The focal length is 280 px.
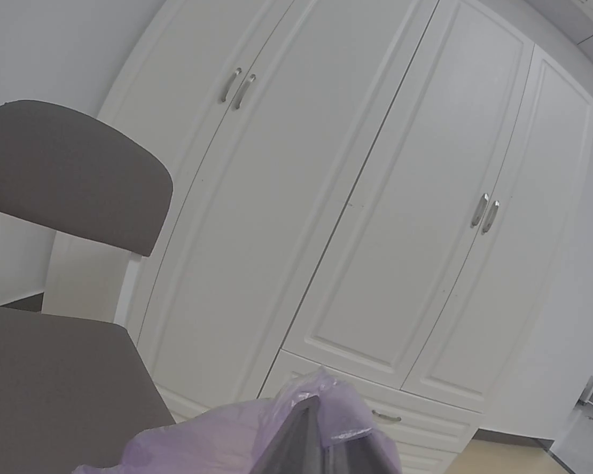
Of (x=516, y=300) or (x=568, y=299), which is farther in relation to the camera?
(x=568, y=299)

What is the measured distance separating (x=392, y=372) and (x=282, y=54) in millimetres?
986

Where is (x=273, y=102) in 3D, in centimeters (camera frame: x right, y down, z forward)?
(-6.5, -36.5, 71.8)

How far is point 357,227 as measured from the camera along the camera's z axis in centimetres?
72.8

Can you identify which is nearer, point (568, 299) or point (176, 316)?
point (176, 316)

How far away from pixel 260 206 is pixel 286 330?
0.34 meters

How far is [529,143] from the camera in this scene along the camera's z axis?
710 mm

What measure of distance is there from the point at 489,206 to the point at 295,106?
639 millimetres

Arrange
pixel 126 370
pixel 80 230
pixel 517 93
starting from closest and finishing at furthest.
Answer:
pixel 126 370 → pixel 80 230 → pixel 517 93

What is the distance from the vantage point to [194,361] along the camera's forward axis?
29.33 inches

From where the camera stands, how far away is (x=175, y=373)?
29.43 inches

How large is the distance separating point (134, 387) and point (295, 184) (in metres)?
0.58

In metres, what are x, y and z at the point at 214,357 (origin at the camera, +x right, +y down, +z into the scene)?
(-0.243, 0.344, 0.744)

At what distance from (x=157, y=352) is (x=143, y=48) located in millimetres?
929

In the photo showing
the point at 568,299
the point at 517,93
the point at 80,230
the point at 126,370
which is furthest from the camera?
the point at 568,299

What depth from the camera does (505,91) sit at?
705 millimetres

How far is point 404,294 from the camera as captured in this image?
73.4 cm

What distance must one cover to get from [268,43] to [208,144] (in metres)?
0.34

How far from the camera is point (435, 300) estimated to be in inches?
28.89

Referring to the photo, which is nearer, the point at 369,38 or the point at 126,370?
the point at 126,370

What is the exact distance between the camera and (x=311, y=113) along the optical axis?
718mm

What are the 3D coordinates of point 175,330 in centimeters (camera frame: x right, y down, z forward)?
(-35.4, 26.3, 74.2)

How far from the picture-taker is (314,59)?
2.335ft
